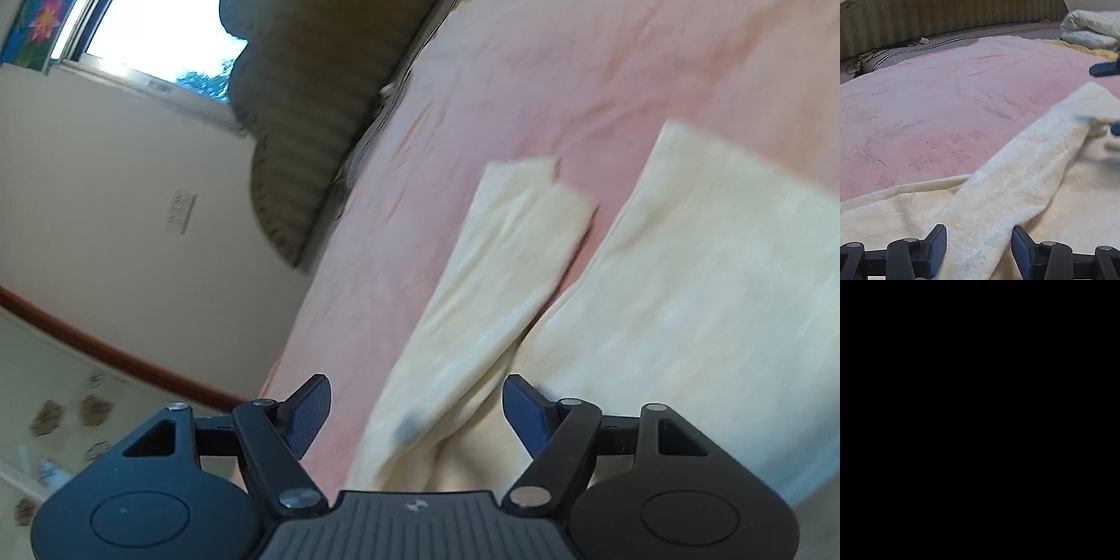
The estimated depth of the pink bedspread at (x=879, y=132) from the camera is thirty-four centimetres.
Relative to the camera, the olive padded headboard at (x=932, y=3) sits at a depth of one hundred thirty-nine centimetres.
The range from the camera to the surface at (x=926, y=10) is one hundred thirty-nine centimetres.
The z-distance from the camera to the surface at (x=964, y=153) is twenty-seven centimetres.
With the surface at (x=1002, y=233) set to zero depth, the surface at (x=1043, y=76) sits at thirty-three centimetres.
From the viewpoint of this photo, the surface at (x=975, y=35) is one hundred fifty-five centimetres away.
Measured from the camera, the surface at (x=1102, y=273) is seven centimetres away.
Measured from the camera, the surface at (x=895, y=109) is forty-one centimetres away.
